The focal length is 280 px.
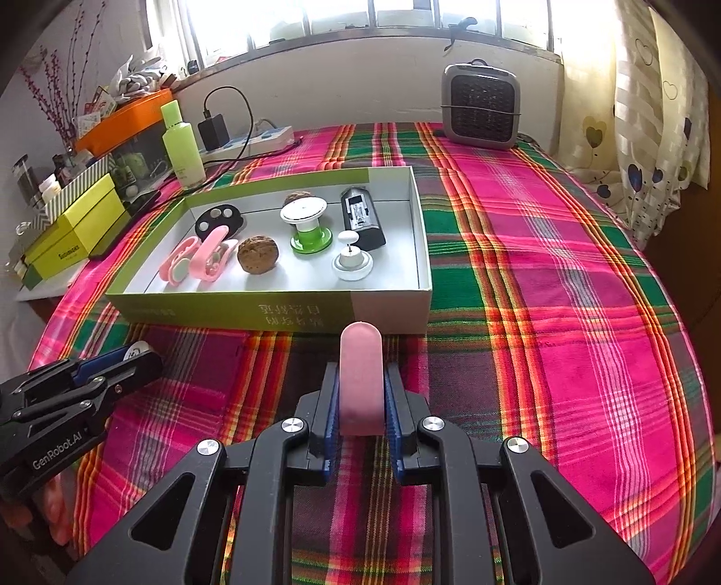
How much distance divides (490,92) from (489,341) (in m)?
0.36

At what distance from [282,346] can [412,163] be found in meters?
0.26

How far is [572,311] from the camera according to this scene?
0.14 meters

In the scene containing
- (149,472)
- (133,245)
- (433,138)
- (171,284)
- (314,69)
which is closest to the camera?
(149,472)

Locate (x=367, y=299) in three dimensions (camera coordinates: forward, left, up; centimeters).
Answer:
(12.8, -0.4, 0.1)

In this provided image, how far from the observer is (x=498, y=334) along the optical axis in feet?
0.47

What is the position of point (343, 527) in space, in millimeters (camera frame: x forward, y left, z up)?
(89, 6, -96)

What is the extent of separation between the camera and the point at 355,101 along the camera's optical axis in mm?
492

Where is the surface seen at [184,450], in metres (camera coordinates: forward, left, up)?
(0.114, 0.096, -0.082)

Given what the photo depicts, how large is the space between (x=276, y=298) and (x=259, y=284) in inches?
2.47

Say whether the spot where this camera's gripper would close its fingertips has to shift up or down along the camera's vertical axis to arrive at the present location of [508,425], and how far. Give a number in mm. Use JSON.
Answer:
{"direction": "down", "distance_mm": 23}

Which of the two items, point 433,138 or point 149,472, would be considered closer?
point 149,472

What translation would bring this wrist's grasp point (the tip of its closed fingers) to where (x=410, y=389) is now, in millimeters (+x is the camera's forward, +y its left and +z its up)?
(1, -25, -6)

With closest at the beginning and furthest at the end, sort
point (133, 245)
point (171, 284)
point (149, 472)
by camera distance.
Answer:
point (149, 472)
point (171, 284)
point (133, 245)

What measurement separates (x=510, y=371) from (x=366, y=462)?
0.09m

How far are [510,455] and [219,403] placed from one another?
5.54 inches

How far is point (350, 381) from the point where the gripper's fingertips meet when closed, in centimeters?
2.5

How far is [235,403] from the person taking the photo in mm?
133

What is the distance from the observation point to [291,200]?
0.21 meters

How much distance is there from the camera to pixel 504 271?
0.17 meters

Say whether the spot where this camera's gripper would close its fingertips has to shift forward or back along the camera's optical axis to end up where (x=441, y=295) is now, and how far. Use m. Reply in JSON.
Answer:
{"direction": "forward", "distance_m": 0.036}

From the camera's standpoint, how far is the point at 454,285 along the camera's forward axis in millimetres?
169

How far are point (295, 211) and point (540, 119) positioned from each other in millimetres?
659

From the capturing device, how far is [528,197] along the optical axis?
23.8cm

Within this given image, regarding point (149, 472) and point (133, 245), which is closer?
point (149, 472)

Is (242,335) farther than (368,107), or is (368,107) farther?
(368,107)

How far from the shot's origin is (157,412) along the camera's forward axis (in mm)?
129
